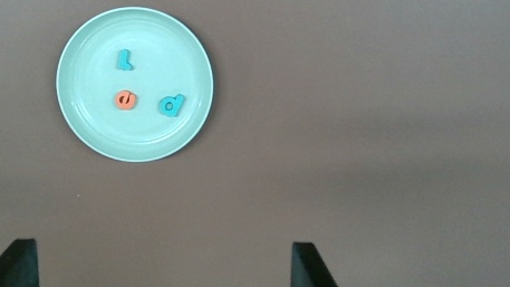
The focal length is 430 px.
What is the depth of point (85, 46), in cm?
55.4
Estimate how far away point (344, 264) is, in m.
0.608
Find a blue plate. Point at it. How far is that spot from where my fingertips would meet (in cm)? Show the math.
Where the fingertips would meet: at (168, 251), depth ≈ 16.4 cm
Blue plate: at (138, 50), depth ≈ 56.0 cm
Ahead = object depth - fingertip depth = 56.0 - 16.4 = 39.6 cm
Right of the fingertips ≈ -6.4 cm
Down from the fingertips ≈ -11.6 cm
Straight-line distance = √(ahead² + right² + down²) = √(39.6² + (-6.4)² + (-11.6)²) = 41.8 cm
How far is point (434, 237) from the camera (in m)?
0.598
